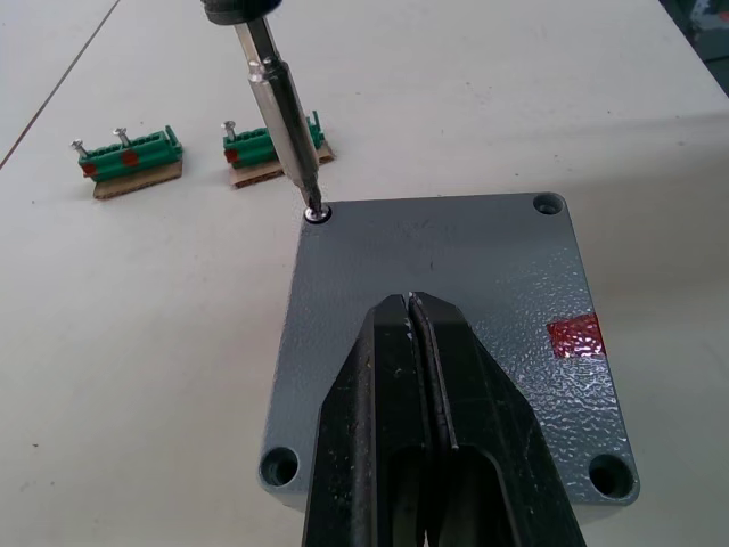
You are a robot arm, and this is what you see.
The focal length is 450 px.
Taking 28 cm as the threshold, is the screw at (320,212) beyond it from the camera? no
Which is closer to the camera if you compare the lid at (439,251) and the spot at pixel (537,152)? That would be the lid at (439,251).
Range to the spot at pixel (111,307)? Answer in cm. 18.4 cm or so.
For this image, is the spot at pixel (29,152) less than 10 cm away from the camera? no
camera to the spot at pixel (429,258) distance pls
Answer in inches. Around 4.5 in.
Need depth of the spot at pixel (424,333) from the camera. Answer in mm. That's 84 mm.
